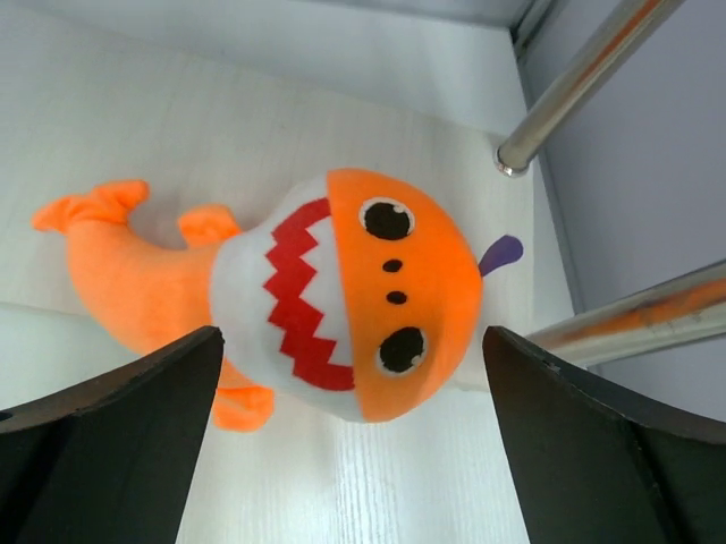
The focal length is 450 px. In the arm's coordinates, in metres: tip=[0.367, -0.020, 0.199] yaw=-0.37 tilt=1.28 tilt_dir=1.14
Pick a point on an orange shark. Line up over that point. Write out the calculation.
Orange shark: at (339, 295)
Where the gripper would land: (343, 347)
Gap right in the picture ~ -0.003 m
Gap up in the picture ~ 0.018 m
Picture right, in the arm's axes = (cos(yaw), sin(yaw)) = (cos(-0.37), sin(-0.37)) = (0.932, -0.362)
Picture up, in the arm's axes = (-sin(yaw), cos(yaw)) = (0.362, 0.932)
Move = gap right * picture right + gap up * picture up = -0.003 * (0.932, -0.362) + 0.018 * (0.362, 0.932) = (0.004, 0.018) m
New position = tip + move = (0.367, -0.020) + (0.004, 0.018) = (0.371, -0.002) m
Length of the move = sqrt(0.004**2 + 0.018**2) = 0.018 m
Lined up already (within 0.02 m)? 0.018 < 0.02, so yes
